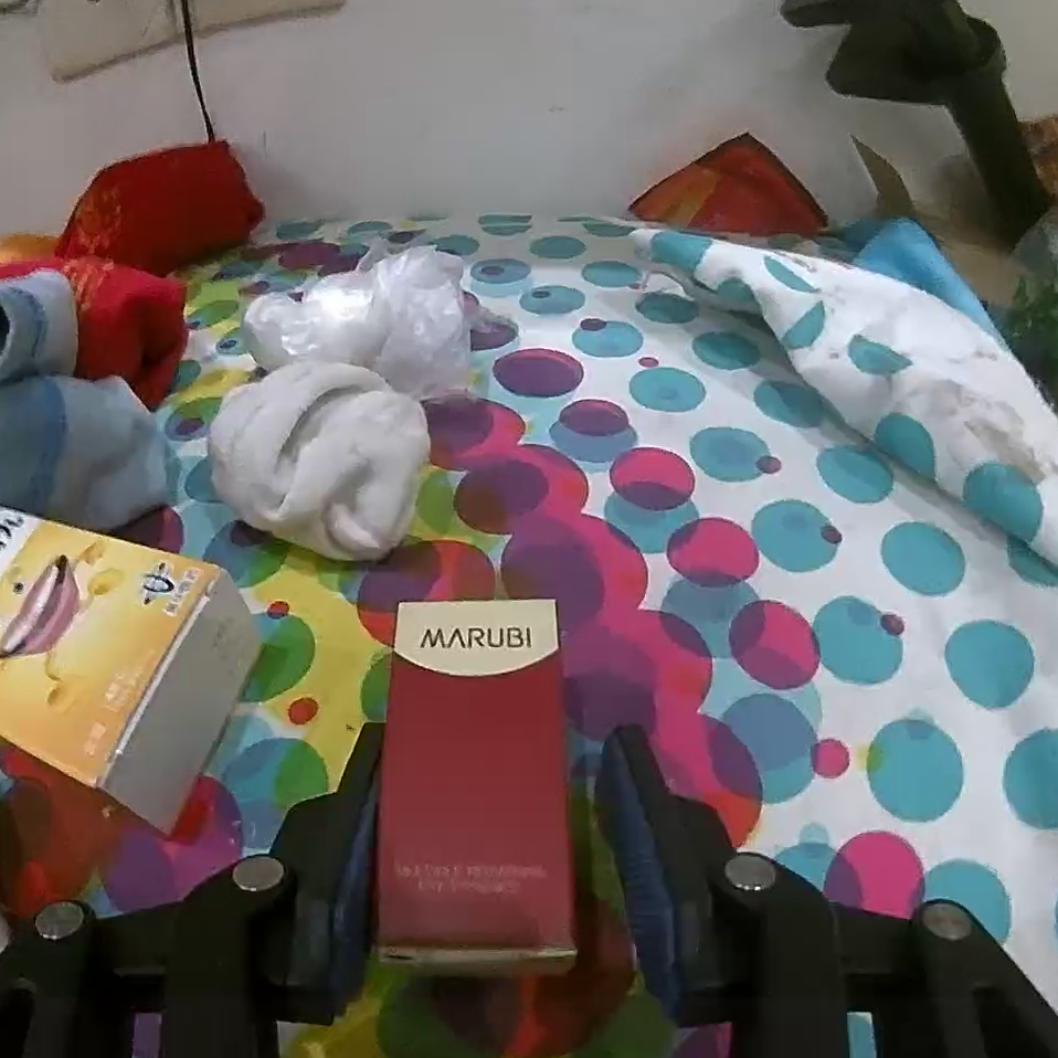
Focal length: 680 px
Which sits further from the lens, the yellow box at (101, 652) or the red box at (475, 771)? The yellow box.
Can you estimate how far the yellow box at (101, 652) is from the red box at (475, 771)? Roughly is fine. 8 centimetres.
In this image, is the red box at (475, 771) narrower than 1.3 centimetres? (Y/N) N.
